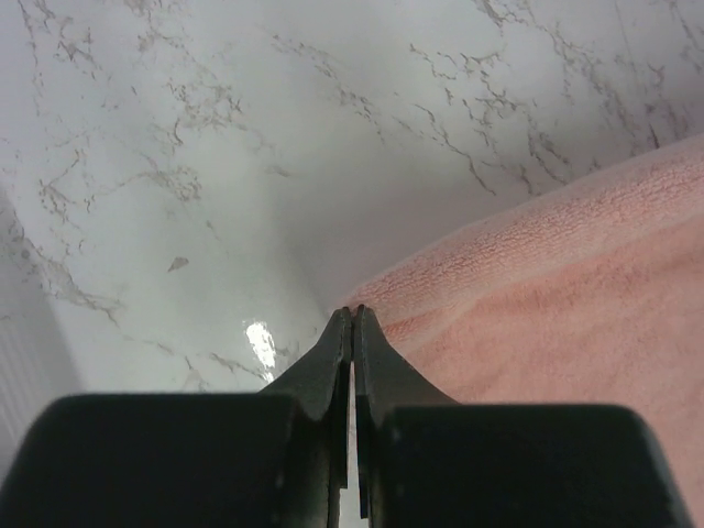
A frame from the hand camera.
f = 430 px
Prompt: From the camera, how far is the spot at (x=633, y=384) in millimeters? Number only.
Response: 266

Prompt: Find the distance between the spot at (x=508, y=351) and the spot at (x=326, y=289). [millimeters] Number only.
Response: 116

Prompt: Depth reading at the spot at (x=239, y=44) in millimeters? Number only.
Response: 233

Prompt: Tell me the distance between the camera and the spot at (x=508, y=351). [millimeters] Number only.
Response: 259

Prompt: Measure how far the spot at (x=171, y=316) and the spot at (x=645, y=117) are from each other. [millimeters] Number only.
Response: 306

